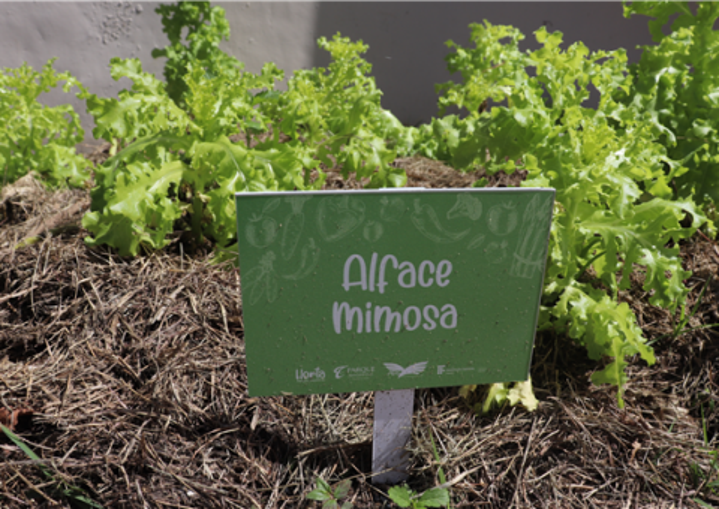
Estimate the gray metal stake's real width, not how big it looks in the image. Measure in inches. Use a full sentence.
Measured across, the gray metal stake comes to 1.0 inches.

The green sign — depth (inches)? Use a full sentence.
The camera depth at the green sign is 20.3 inches.

